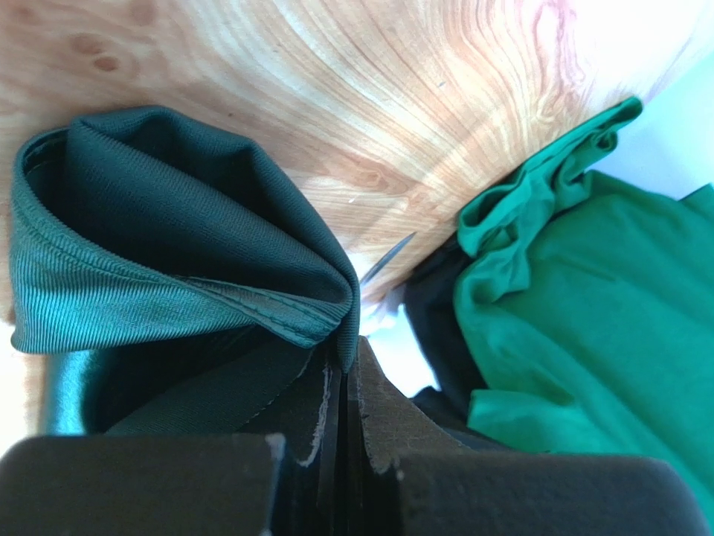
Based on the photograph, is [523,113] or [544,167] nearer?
[523,113]

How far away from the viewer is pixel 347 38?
120mm

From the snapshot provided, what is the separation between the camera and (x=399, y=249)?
14.64 inches

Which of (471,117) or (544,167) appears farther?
(544,167)

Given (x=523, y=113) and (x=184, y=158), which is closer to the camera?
(x=184, y=158)

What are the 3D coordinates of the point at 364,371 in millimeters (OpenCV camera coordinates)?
(1, 22, 102)

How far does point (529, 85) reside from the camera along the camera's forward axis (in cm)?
24.9

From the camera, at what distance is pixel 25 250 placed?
92 millimetres

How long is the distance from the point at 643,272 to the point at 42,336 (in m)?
0.605

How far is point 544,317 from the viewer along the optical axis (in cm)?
50.5

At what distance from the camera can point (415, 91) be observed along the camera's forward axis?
17.0 cm

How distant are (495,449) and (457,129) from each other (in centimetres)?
22.0

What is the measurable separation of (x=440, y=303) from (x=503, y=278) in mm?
69

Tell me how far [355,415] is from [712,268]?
0.642 m

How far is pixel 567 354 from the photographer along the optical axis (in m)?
0.464

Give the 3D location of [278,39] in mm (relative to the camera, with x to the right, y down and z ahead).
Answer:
(-17, -50, 105)

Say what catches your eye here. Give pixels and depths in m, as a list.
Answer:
- napkin (164, 257): 0.106 m

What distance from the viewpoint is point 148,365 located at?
0.141 meters
